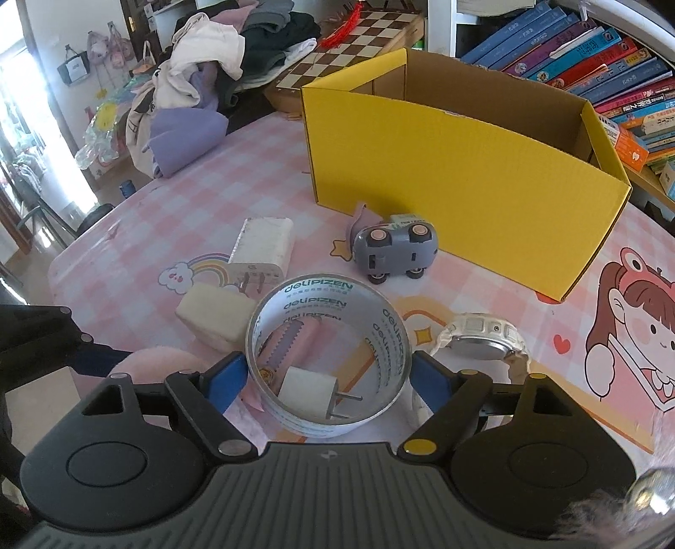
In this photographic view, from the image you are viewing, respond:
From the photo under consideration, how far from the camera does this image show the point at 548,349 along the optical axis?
18.2 centimetres

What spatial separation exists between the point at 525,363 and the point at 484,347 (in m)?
0.027

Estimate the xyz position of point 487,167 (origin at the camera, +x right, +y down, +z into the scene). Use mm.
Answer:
(98, -68, 163)

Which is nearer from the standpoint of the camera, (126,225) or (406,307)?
(406,307)

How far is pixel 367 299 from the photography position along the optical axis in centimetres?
15.8

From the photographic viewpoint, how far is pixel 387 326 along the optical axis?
5.95 inches

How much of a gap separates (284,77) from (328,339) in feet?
1.388

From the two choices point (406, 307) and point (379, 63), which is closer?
point (406, 307)

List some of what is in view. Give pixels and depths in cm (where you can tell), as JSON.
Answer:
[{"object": "grey toy car", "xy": [392, 249], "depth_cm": 20.8}, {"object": "clear tape roll", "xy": [327, 355]}, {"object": "white watch", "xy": [481, 342], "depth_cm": 15.6}, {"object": "small white plug", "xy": [308, 391], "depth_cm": 16.1}]

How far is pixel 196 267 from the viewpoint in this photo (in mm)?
260

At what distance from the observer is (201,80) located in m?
0.400

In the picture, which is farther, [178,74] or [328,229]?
[178,74]

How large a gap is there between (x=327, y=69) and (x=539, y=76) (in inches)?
13.42

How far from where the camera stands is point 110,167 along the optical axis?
6.437 ft

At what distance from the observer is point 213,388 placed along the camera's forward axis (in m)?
0.101

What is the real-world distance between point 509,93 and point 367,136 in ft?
0.704

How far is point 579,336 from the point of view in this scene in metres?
0.182

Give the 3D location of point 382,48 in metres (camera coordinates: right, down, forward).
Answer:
(0.083, -0.342, 0.367)
